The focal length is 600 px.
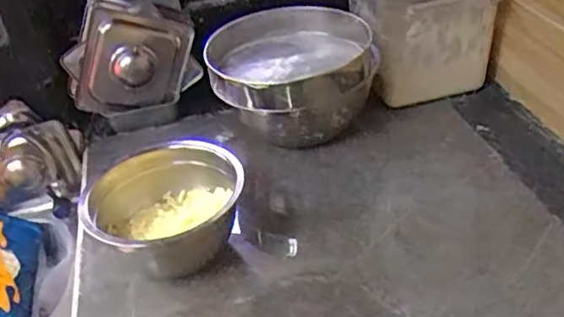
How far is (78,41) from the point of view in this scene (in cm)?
101.4

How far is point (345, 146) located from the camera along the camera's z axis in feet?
3.21

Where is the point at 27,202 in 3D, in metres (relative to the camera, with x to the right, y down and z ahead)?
(-0.422, 0.074, 1.004)

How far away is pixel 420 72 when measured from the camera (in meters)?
1.00

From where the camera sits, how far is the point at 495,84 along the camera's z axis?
101.0 cm

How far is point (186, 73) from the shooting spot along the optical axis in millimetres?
1052

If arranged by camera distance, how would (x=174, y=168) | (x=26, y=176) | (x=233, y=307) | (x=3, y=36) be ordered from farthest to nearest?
(x=26, y=176) > (x=3, y=36) > (x=174, y=168) > (x=233, y=307)

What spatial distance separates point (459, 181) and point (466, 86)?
0.28 metres

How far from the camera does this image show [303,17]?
3.133ft

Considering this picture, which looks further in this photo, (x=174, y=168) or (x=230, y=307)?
(x=174, y=168)

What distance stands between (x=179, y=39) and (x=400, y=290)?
1.867ft

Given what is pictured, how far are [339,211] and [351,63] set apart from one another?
226mm

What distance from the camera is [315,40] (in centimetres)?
93.9

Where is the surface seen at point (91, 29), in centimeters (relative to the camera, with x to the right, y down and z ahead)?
(-31.3, -21.3, 99.8)

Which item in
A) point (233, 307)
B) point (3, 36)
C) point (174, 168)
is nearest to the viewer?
point (233, 307)

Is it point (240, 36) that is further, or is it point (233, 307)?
point (240, 36)

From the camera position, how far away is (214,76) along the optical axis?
0.89m

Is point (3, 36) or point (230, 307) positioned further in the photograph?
point (3, 36)

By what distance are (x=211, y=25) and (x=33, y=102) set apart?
0.32m

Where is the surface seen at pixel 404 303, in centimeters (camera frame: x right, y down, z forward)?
(14.1, 16.8, 69.3)

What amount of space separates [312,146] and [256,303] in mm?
282

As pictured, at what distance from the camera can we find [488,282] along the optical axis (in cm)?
71.2

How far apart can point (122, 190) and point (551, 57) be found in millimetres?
631
